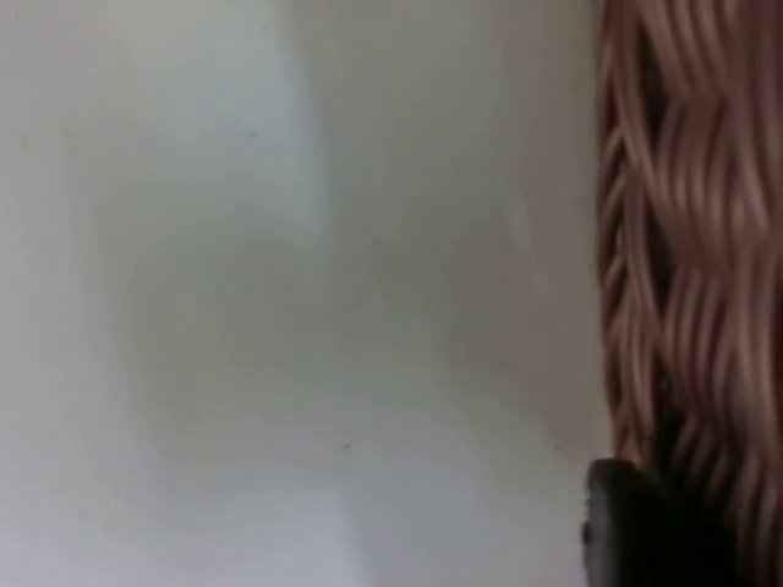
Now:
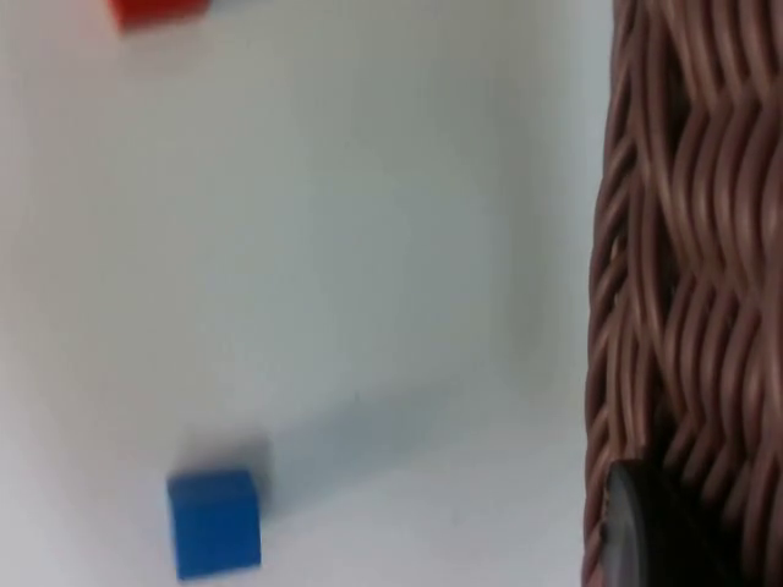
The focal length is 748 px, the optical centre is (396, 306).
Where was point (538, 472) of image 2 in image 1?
out of view
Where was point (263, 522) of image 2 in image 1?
out of view
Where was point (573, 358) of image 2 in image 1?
out of view
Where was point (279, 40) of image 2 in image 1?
out of view
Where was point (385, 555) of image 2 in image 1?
out of view
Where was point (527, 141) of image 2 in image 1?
out of view
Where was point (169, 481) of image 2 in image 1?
out of view
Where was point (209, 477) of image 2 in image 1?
out of view
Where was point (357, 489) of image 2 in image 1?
out of view
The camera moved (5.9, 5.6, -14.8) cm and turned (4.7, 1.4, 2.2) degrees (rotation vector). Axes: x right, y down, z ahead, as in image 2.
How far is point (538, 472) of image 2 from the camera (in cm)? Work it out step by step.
Same point in image 1: out of view, so can't triangulate
Depth ≈ 33.9 cm
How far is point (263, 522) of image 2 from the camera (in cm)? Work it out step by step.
Same point in image 1: out of view, so can't triangulate
Depth ≈ 29.7 cm
